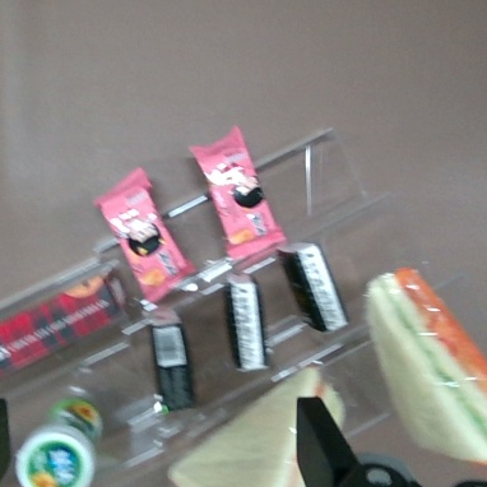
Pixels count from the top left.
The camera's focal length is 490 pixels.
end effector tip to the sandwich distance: 26.6 cm
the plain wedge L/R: right
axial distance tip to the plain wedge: 16.9 cm
